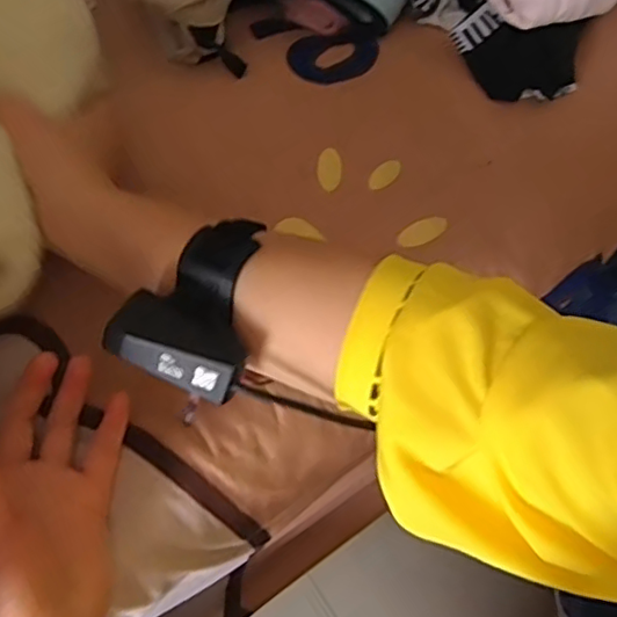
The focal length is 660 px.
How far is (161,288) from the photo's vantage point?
371 millimetres

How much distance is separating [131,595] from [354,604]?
0.461 meters

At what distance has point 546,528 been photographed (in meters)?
0.295

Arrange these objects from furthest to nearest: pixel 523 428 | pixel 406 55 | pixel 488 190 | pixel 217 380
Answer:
pixel 406 55, pixel 488 190, pixel 217 380, pixel 523 428

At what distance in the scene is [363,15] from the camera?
55.3 cm

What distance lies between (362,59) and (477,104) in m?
0.108

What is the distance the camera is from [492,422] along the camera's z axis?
28.6 centimetres

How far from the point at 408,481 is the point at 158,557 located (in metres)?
0.183

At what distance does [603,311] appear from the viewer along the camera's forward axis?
0.537 metres

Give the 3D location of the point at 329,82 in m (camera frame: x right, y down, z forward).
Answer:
(0.019, -0.194, 0.544)

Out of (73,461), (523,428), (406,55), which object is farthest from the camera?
(406,55)

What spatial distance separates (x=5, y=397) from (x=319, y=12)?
0.405 meters

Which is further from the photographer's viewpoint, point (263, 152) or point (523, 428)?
point (263, 152)

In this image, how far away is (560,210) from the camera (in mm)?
500

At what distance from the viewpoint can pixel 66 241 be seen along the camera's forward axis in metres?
0.390

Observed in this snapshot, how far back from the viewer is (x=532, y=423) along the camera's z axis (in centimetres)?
27.2

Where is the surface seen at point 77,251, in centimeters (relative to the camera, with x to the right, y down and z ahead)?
(-13.3, -3.5, 38.9)

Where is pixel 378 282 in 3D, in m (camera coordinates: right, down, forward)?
(0.036, -0.014, 0.332)

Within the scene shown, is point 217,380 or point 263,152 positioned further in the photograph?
point 263,152

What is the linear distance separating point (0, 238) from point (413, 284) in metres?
0.240

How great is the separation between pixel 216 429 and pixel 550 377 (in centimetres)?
23.0

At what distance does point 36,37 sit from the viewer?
17.37 inches

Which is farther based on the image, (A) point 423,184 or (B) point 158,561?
(A) point 423,184
